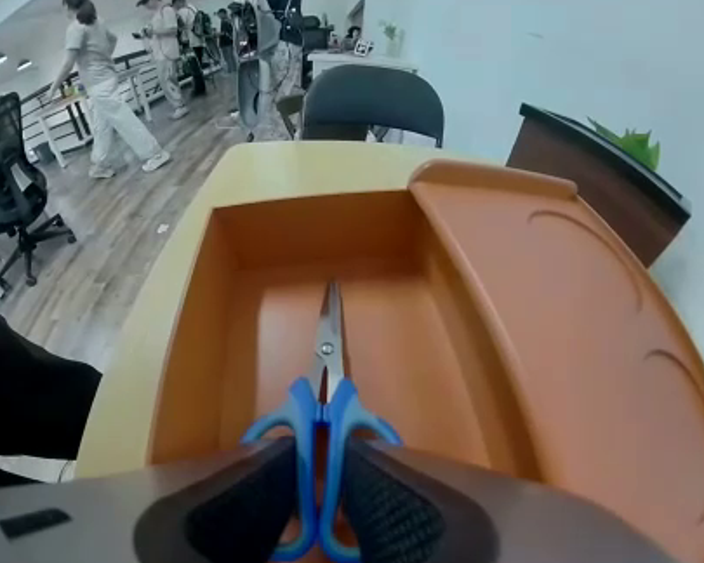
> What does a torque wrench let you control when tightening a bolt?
How much torque is applied
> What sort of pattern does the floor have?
Wood-plank grain
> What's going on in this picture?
A gripper is holding a pair of blue-handled scissors over an open orange box on a table, with people and chairs in the room behind.
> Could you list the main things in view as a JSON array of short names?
["scissors", "orange box", "orange lid", "table", "chairs", "people", "green plant", "gripper"]
> Find the depth of the scissors at column 325, row 388. (Unit: inches) Answer in JSON.
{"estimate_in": 4.8}
> How far is the scissors at column 325, row 388 from the surface at column 398, row 284 in inches? Answer in JSON.
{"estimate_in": 3.7}
> Is the surface at column 339, row 178 at a shallower depth than the surface at column 464, row 169? Answer in JSON.
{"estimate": false}
